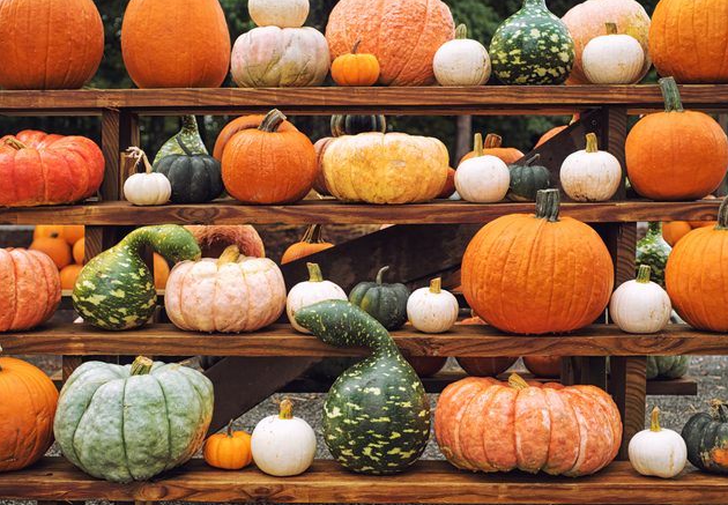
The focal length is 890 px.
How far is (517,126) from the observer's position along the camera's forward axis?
50.3 feet

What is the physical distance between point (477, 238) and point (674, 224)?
14.4 feet

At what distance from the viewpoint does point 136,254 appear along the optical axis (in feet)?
11.8

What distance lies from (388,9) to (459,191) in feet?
2.78

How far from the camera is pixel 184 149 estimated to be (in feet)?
14.8

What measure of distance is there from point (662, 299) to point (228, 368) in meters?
1.98

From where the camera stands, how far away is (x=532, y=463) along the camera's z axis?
313 cm

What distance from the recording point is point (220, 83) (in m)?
3.98

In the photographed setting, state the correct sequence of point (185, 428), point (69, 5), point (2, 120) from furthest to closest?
point (2, 120), point (69, 5), point (185, 428)

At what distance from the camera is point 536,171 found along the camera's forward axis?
3.73 meters

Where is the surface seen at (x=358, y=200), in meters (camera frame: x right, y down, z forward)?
(-0.02, -0.21, 3.64)

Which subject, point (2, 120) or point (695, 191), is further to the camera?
point (2, 120)

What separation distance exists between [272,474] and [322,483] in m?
0.21

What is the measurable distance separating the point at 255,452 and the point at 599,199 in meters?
1.69

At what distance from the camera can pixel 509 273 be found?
3334mm

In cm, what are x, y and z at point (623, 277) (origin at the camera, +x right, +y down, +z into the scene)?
(108, 11, 369)

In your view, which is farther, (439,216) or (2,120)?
(2,120)

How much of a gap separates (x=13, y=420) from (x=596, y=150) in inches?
97.0

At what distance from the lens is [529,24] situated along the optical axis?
3679 millimetres

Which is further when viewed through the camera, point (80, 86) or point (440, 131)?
point (440, 131)

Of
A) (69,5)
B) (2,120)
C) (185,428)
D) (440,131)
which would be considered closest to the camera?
(185,428)

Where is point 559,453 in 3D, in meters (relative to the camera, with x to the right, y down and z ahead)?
(0.68, 0.70, 3.10)

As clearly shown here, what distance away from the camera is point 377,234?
173 inches
